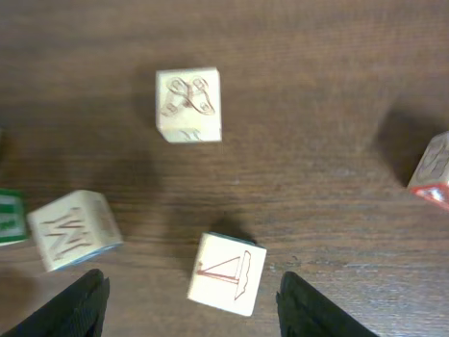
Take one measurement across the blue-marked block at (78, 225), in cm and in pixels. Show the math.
Real span ≈ 4.1 cm
Opposite edges: (36, 243), (112, 212)
Span in the image = √((112 - 36)² + (243 - 212)²) = 82 px
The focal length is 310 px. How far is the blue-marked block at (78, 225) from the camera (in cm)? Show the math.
Distance = focal length × real span / span in the image = 310 × 4.1 / 82 = 15.5 cm
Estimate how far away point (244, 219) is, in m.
0.174
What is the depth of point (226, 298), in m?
0.140
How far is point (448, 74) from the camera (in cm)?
17.6
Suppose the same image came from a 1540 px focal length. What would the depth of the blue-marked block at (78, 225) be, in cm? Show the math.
Distance = focal length × real span / span in the image = 1540 × 4.1 / 82 = 77.0 cm
